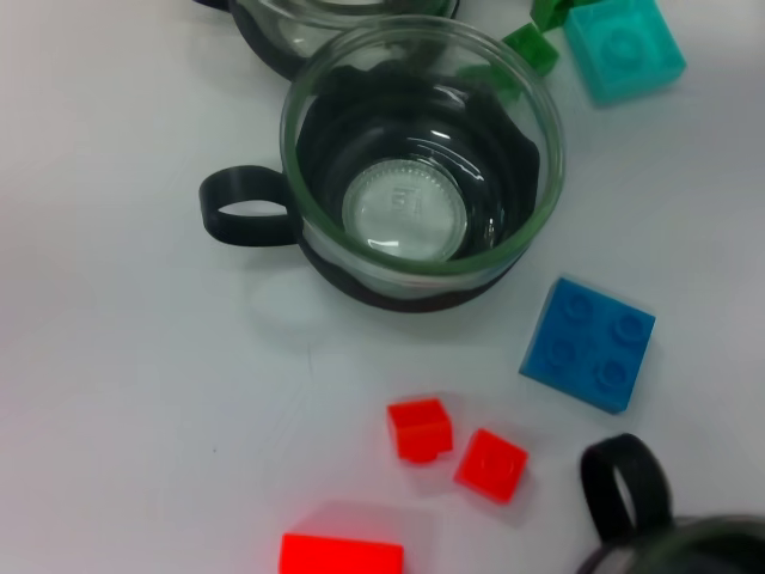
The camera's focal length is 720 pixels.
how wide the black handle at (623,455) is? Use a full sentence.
In reality, the black handle at (623,455) is 23 millimetres wide.
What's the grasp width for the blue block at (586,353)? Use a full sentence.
Side to side, the width of the blue block at (586,353) is about 31 millimetres.
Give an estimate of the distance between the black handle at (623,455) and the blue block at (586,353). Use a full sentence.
The actual distance between the black handle at (623,455) and the blue block at (586,353) is close to 33 millimetres.
